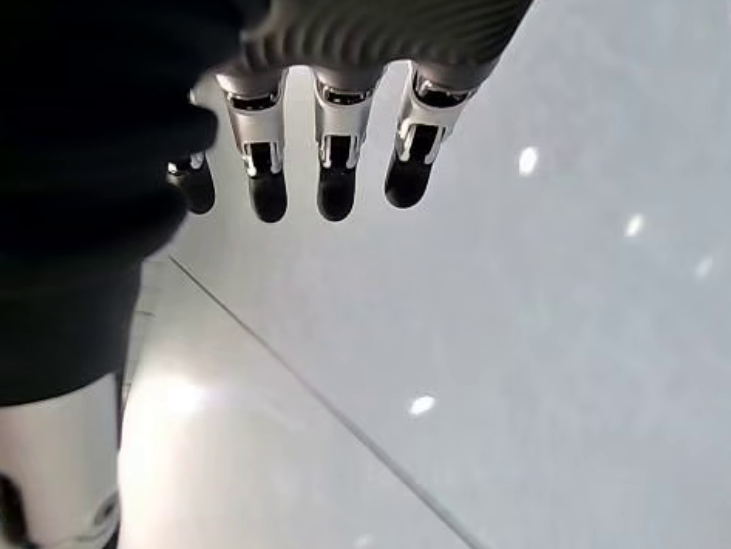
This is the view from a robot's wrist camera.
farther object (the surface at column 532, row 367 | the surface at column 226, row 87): The surface at column 532, row 367.
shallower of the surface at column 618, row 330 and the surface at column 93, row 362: The surface at column 93, row 362.
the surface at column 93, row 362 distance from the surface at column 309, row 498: 78.1 centimetres.
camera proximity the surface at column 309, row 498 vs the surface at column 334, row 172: The surface at column 334, row 172.
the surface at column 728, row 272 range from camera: 45.8 centimetres.
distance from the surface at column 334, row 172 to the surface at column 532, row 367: 43.9 centimetres.
